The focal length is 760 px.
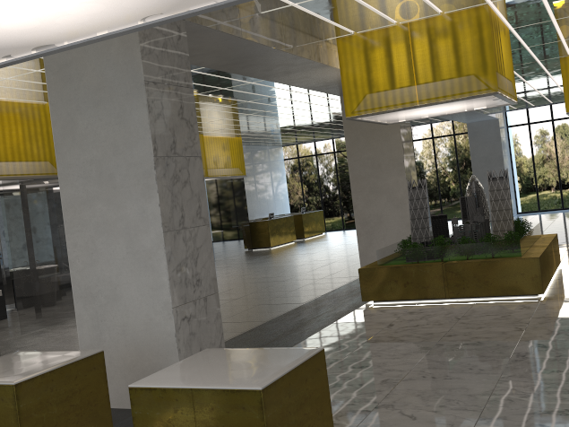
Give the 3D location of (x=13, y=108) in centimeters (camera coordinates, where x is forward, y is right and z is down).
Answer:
(1862, -684, -266)

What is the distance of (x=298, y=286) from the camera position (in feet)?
73.6

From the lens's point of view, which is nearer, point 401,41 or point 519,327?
point 519,327

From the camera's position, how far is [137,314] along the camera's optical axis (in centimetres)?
1014

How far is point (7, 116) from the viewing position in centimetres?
1837

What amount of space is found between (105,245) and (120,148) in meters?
1.35

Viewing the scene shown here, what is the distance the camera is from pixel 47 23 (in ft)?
18.2

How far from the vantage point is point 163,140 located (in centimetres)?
1017

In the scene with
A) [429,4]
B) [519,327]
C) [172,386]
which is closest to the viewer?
[172,386]

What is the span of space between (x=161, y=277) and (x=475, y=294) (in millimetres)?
8728

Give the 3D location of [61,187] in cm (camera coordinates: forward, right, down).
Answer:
(1047, -315, -38)

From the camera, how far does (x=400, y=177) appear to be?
74.7 feet

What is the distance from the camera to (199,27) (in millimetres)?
11673

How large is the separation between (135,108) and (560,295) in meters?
10.3

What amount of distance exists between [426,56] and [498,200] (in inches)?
171

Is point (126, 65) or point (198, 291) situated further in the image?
point (198, 291)

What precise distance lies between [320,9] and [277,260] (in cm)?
1909

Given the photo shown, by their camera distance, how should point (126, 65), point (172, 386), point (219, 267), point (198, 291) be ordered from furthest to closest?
point (219, 267) > point (198, 291) > point (126, 65) > point (172, 386)

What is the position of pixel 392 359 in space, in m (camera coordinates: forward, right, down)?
(12.00, 1.57, 2.21)

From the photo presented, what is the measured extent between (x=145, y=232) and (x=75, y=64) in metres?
2.54

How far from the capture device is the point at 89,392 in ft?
26.8

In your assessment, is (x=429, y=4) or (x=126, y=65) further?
(x=429, y=4)

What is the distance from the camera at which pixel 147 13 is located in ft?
18.8
